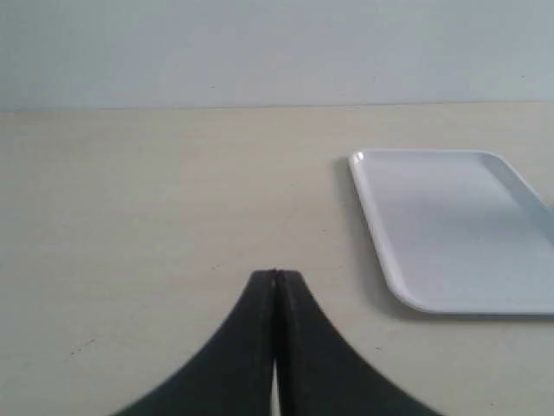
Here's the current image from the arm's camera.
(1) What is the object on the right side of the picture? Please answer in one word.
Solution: Tray
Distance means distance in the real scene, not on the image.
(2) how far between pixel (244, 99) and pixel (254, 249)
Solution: 337 mm
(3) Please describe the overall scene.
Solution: The scene shows a light brown tabletop set against a plain, pale wall. A shallow, whitish rectangular item with rounded corners and a raised rim rests on the right, while the rest of the surface is largely empty. The dark, tapered gripper extends into view from the bottom center.
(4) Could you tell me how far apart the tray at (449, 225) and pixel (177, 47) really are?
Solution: 436 mm
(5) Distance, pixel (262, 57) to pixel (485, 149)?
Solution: 339 mm
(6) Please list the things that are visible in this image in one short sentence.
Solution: The image shows a pale tray on a light wooden-looking table, a plain wall behind it, and the dark gripper at the bottom edge.
